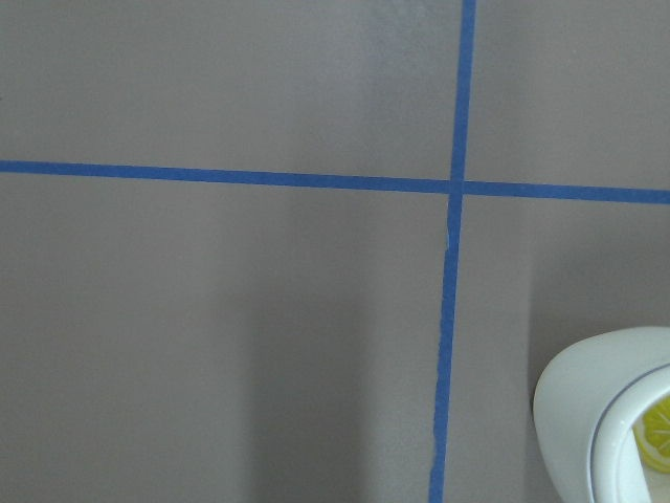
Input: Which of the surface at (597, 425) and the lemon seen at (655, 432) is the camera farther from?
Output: the lemon seen at (655, 432)
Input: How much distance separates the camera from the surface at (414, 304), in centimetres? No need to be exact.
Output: 36 centimetres
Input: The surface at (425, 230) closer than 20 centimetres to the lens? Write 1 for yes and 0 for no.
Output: 0
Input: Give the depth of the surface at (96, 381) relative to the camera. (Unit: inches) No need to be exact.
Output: 15 inches
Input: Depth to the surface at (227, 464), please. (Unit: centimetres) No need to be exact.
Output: 37 centimetres
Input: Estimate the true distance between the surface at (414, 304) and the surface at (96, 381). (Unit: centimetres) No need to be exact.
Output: 26 centimetres
